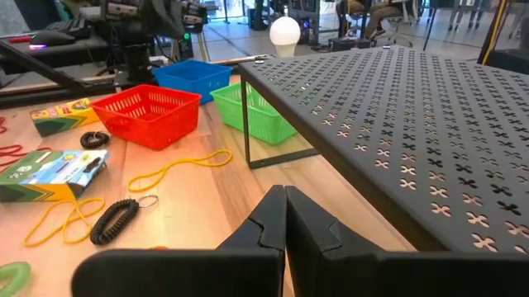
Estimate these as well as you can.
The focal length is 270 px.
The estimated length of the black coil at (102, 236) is 0.057 metres.
